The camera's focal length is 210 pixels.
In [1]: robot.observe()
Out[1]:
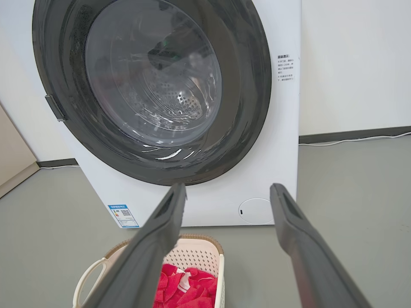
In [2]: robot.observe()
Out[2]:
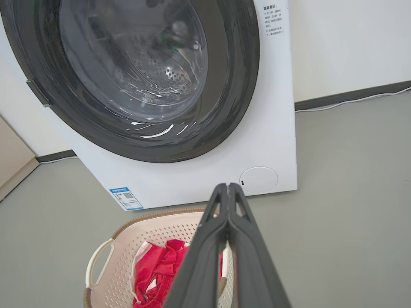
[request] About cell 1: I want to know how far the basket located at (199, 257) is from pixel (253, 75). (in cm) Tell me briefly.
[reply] 46.9 centimeters or so.
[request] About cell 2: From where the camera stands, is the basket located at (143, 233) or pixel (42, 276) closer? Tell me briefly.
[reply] The basket located at (143, 233) is the nearer one.
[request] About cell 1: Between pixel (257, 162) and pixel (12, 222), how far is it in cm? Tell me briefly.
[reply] About 125.4 centimeters, straight-line.
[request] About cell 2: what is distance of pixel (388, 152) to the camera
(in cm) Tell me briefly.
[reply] I'd say 61.8 centimeters.
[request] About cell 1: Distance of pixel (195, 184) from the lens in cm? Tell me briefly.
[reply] Maybe 60.7 centimeters.
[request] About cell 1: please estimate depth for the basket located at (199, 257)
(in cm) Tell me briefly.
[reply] The camera is 55.3 centimeters from the basket located at (199, 257).
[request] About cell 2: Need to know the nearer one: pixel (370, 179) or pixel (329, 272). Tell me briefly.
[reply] Closer: pixel (329, 272)
